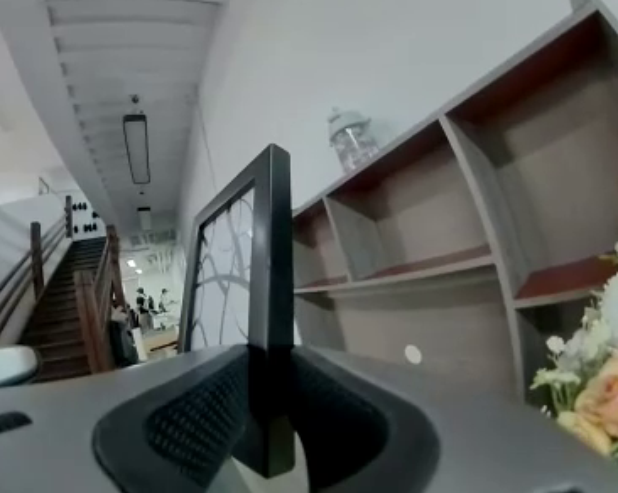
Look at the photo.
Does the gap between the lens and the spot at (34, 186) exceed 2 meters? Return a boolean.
true

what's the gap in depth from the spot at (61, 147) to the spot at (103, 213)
The spot at (103, 213) is 1.6 meters farther back.

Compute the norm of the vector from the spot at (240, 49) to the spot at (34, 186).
Roughly 5.6 meters.

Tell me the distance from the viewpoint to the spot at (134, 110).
The spot at (134, 110) sits about 1.8 meters away.

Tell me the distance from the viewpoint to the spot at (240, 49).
That's 1.0 meters.

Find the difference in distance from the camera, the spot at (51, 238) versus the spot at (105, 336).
The gap is 1.3 meters.

